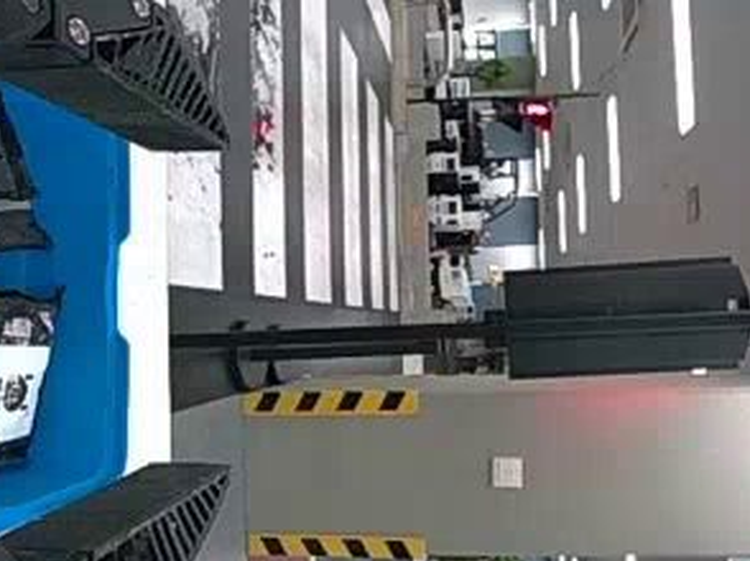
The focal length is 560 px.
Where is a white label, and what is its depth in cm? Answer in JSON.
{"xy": [11, 365], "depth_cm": 37.9}
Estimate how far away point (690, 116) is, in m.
4.037
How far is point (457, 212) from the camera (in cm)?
852.8
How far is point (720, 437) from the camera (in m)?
2.254
